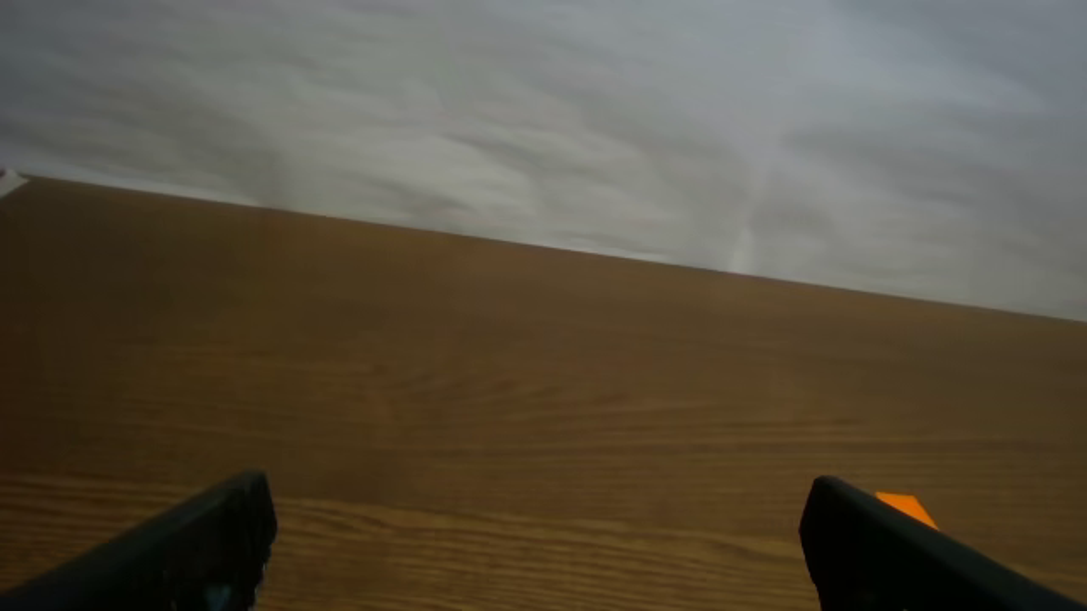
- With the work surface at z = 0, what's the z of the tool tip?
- 0.178m
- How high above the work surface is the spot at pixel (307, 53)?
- 0.172m
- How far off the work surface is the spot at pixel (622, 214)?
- 0.052m
